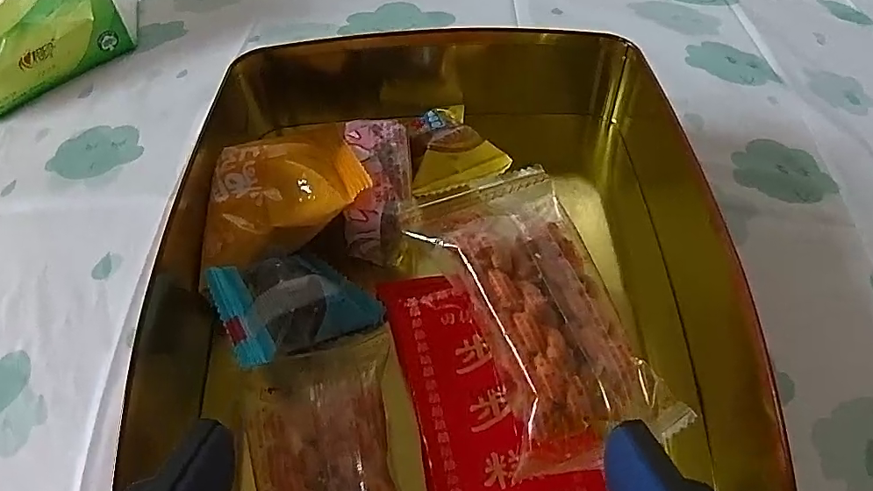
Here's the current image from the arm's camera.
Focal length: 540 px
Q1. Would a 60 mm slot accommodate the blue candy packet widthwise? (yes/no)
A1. Yes

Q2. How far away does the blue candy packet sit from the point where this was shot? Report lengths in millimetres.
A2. Approx. 165 mm

